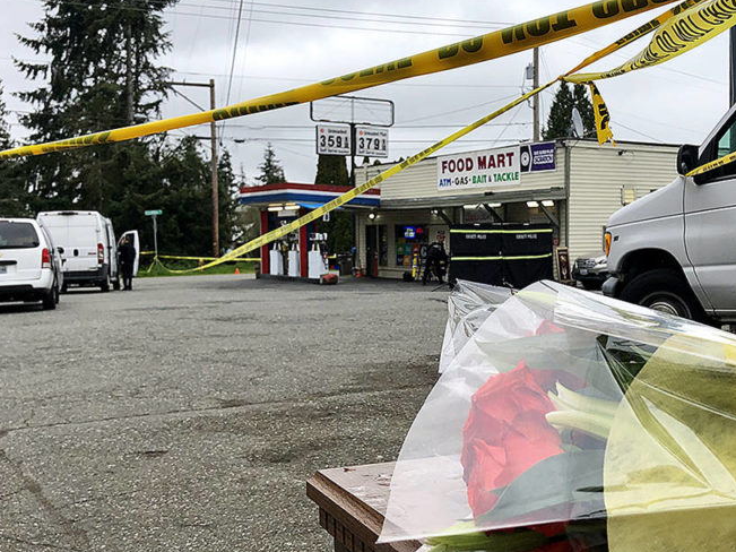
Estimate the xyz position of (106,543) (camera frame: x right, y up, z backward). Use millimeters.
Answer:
(-1120, -1153, -3869)

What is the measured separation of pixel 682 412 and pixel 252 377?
7372 millimetres

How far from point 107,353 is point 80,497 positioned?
607 cm

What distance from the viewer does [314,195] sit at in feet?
100.0

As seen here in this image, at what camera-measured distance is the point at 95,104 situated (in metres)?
56.9

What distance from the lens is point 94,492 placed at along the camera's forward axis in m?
4.66

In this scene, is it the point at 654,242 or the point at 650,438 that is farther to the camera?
the point at 654,242

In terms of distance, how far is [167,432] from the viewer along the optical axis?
604 cm

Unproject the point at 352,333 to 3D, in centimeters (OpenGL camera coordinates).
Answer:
(-21, -79, -1216)

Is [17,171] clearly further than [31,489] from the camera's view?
Yes

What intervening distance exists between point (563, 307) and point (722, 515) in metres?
0.59

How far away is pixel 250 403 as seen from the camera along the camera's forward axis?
276 inches

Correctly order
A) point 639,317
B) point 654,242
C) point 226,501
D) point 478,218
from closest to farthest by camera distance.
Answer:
1. point 639,317
2. point 226,501
3. point 654,242
4. point 478,218

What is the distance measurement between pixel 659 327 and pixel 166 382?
282 inches

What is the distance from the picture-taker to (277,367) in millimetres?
8984

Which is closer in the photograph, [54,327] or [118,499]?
[118,499]

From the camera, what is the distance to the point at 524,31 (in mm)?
2318

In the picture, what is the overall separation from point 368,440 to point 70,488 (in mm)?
1751

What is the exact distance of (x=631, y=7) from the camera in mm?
2097

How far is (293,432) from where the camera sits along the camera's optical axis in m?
5.89

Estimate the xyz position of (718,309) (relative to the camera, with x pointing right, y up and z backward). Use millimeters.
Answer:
(2896, -276, -7045)

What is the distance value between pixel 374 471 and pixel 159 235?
2268 inches

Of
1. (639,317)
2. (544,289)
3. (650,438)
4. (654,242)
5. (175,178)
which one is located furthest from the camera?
(175,178)
